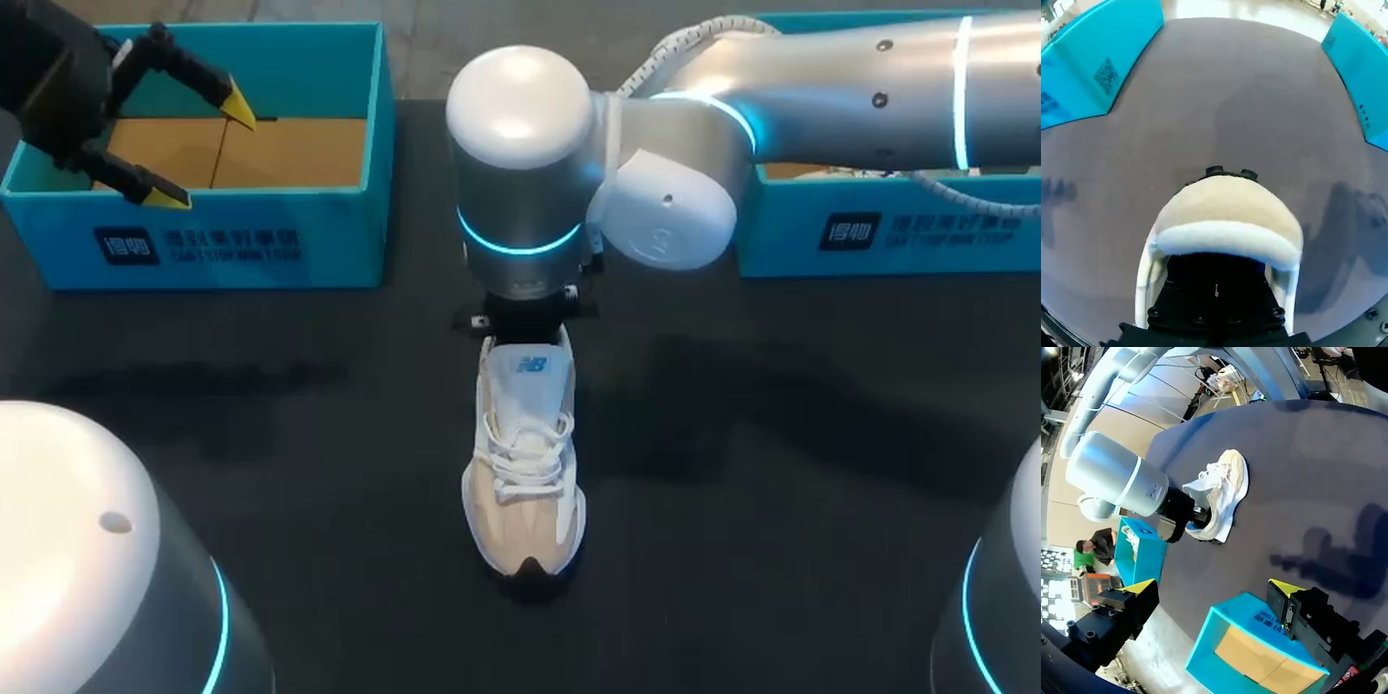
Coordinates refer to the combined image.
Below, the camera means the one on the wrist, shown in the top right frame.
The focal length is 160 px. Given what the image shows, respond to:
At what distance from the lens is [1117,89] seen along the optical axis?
17.6 centimetres

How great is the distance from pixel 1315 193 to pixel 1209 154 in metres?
0.128

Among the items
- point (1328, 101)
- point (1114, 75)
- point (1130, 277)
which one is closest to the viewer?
point (1130, 277)

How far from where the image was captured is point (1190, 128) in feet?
0.550

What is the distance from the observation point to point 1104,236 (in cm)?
13.9

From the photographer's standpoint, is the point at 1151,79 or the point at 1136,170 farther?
the point at 1151,79

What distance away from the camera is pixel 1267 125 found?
170mm

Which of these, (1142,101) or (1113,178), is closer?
(1113,178)

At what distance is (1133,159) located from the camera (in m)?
0.159

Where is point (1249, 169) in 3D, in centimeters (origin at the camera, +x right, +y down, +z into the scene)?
(3.5, -0.4, 15.6)

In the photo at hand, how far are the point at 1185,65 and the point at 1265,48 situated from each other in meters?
0.152

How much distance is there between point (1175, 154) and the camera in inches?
6.32

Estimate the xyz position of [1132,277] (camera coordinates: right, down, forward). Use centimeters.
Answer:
(-9.2, 11.4, 12.9)

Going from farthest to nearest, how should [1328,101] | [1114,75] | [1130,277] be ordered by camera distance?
[1328,101], [1114,75], [1130,277]

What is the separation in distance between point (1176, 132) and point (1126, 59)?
0.169m

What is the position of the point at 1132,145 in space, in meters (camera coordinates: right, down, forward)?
(-0.095, -0.034, 0.163)

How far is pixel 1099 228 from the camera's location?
5.53 inches

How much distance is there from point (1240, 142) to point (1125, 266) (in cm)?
18.9

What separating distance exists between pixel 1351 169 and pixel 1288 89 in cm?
14.6

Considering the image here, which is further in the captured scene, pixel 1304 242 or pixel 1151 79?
pixel 1151 79

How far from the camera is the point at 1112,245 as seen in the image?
0.137 m

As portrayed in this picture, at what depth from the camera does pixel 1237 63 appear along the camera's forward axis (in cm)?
19.6

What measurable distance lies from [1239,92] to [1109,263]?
10.44 inches
